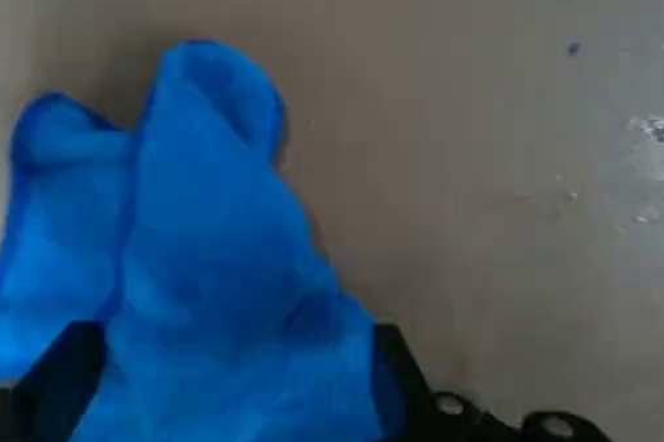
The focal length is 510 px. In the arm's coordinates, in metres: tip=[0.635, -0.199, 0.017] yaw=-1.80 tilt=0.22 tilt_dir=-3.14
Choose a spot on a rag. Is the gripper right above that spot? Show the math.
Rag: pixel (197, 280)
Spot straight below the gripper: (236, 334)
Offset right in the image: about -0.010 m
Offset up in the image: about 0.022 m
Image right, in the arm's axes = (cos(yaw), sin(yaw)) = (cos(-1.80), sin(-1.80)) = (-0.227, -0.974)
Image up, in the arm's axes = (-sin(yaw), cos(yaw)) = (0.974, -0.227)
Move = offset right * image right + offset up * image up = -0.010 * (-0.227, -0.974) + 0.022 * (0.974, -0.227) = (0.024, 0.005) m
Target = tip + move = (0.635, -0.199) + (0.024, 0.005) = (0.659, -0.194) m
Distance to move = sqrt(0.024^2 + 0.005^2) = 0.025 m
Lined up (within 0.02 m)? 0.025 >= 0.02, so no
